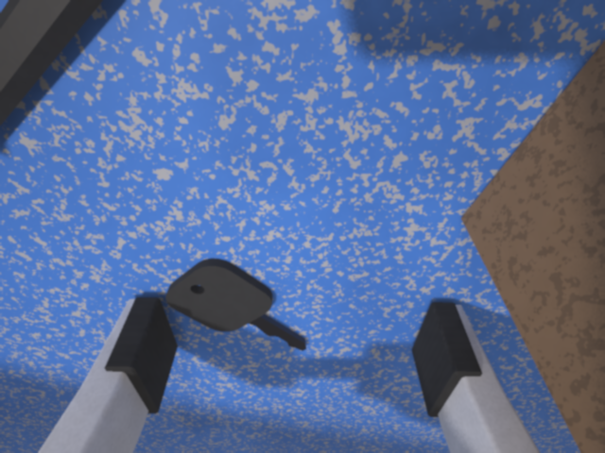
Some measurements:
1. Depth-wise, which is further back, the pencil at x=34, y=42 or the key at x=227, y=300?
The key
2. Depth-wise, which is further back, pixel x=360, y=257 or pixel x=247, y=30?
Pixel x=360, y=257
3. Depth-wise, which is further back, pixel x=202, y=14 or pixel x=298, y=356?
Pixel x=298, y=356
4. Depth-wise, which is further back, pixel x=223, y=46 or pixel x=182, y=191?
Pixel x=182, y=191
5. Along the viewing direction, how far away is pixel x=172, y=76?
6.5 centimetres
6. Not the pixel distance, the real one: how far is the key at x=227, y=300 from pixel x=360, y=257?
4.0 centimetres
